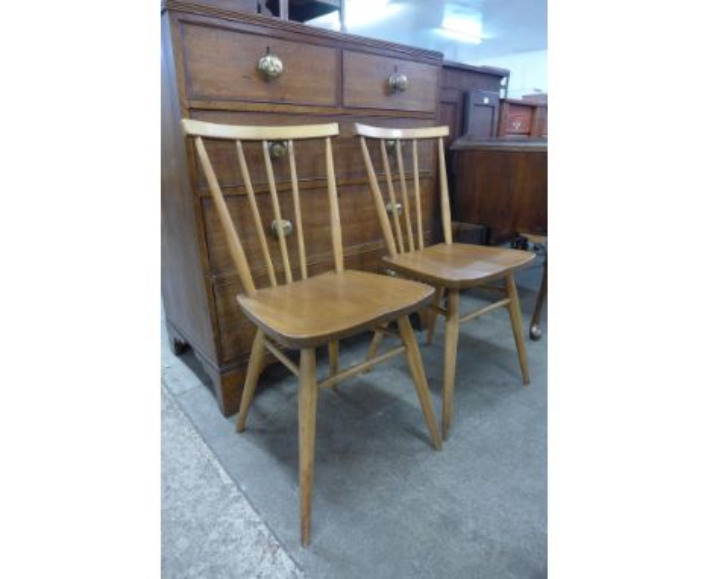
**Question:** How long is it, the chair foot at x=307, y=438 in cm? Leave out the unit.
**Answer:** 39.8

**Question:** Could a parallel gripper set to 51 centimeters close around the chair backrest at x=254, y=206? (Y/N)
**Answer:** Y

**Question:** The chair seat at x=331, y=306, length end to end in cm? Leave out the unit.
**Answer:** 41.0

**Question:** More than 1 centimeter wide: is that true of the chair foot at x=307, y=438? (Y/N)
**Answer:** Y

